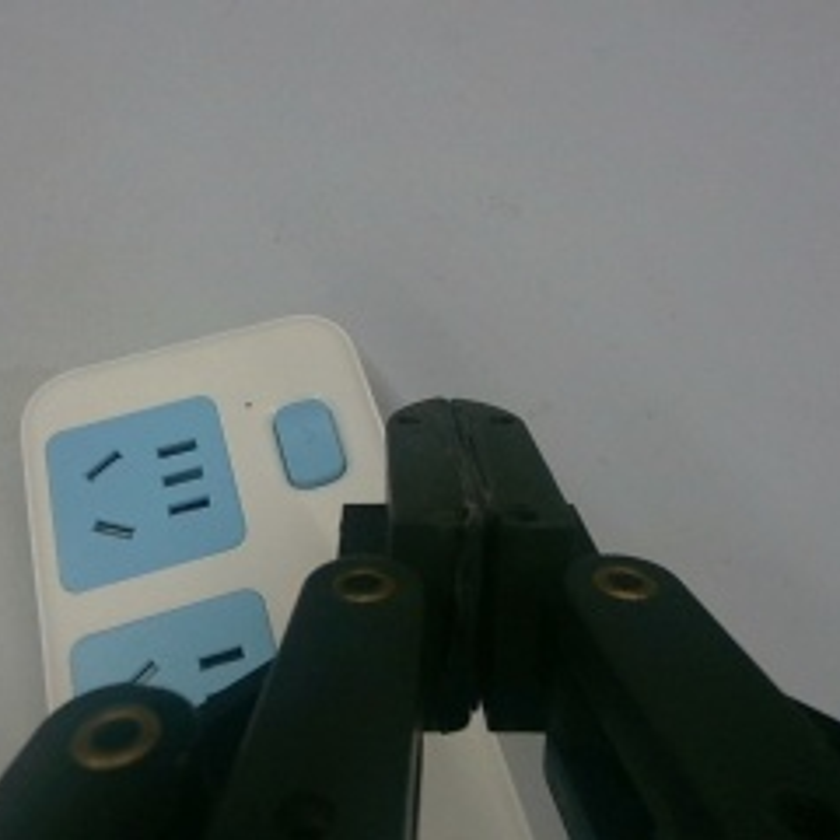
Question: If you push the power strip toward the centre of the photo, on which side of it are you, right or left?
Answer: left

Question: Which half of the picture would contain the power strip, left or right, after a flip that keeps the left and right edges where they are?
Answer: left

